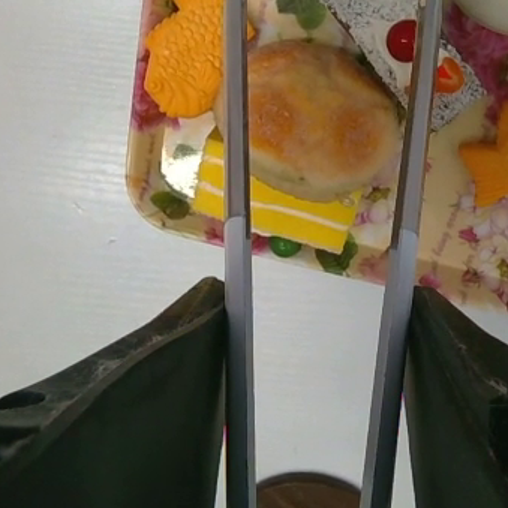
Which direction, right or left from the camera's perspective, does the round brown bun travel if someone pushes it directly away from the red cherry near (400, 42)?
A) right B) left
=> B)
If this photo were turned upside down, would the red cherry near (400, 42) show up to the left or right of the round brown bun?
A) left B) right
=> A)
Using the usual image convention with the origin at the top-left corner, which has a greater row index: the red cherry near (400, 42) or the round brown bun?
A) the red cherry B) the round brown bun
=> B)
